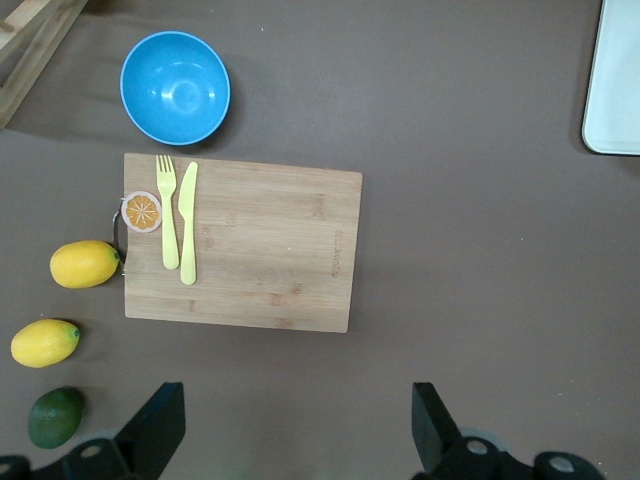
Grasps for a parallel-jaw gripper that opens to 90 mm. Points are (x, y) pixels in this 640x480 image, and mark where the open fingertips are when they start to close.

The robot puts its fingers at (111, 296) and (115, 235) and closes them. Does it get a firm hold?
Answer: No

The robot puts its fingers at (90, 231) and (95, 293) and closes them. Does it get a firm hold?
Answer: Yes

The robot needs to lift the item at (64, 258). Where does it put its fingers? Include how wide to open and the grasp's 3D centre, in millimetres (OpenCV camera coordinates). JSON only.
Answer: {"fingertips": [[75, 234], [102, 290]], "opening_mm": 84, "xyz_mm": [-325, 26, 534]}

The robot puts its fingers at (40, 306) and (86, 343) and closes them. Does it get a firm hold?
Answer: No

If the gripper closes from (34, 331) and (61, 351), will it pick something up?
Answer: No

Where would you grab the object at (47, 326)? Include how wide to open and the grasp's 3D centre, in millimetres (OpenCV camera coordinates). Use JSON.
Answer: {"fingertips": [[30, 316], [69, 364]], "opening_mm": 86, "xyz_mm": [-390, 137, 549]}

